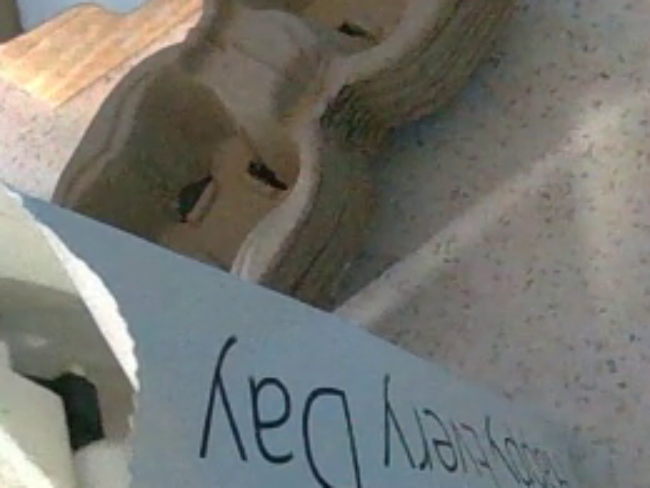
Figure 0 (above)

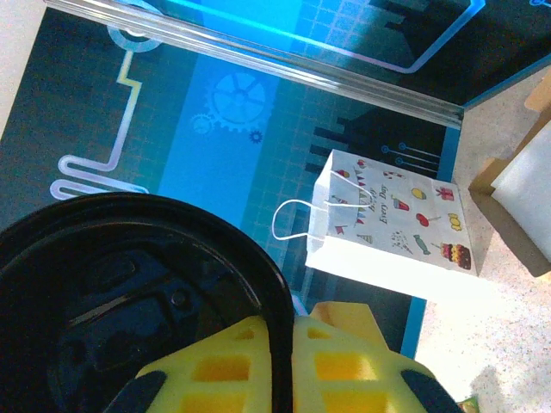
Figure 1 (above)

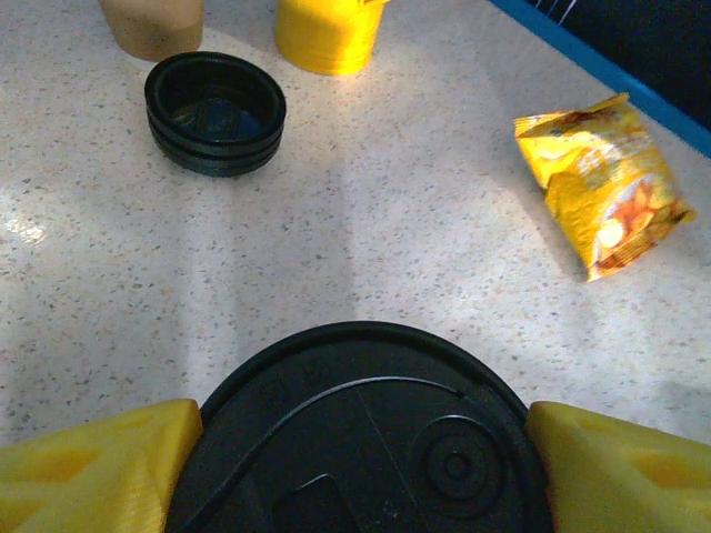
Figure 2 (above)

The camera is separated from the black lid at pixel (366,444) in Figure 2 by 8.2 centimetres.
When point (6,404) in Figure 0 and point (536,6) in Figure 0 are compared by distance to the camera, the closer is point (6,404) in Figure 0.
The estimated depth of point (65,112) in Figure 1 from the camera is 71.4 centimetres.
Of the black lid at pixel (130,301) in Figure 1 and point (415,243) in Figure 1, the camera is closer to the black lid at pixel (130,301) in Figure 1.
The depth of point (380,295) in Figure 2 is 28.4 centimetres.
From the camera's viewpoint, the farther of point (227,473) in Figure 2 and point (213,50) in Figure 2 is point (213,50) in Figure 2.
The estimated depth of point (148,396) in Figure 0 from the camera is 11.3 centimetres.
